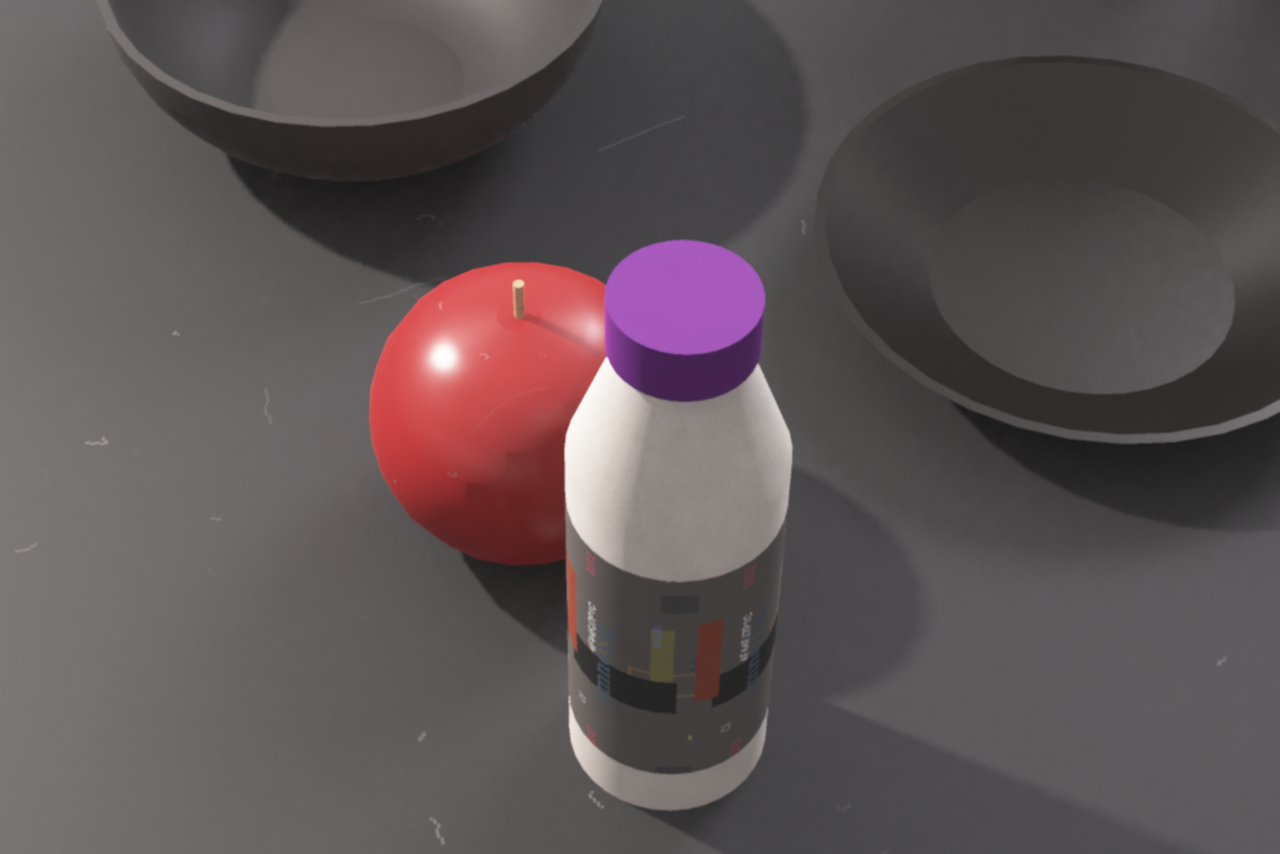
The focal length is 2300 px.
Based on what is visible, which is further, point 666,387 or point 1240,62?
point 1240,62

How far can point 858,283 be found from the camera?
1.998 feet

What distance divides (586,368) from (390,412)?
0.156 ft

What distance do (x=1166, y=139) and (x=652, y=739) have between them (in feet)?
0.859

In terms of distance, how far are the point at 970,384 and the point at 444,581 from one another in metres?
0.143

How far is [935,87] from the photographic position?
65.7cm

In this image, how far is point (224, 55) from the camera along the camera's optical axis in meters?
0.683

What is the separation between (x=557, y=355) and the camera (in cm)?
52.5

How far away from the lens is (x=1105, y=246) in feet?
2.099

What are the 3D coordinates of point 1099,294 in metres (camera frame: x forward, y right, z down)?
(0.627, 0.125, -0.036)

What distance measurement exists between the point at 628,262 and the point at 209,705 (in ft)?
0.566

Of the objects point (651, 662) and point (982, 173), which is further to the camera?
point (982, 173)

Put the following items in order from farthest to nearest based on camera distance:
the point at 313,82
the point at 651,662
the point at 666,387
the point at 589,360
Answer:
the point at 313,82
the point at 589,360
the point at 651,662
the point at 666,387

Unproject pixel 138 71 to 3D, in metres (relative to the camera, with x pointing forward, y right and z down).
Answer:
(0.620, -0.135, -0.096)

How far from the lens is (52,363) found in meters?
0.611

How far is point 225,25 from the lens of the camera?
2.260 ft

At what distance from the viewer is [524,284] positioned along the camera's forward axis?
0.539m
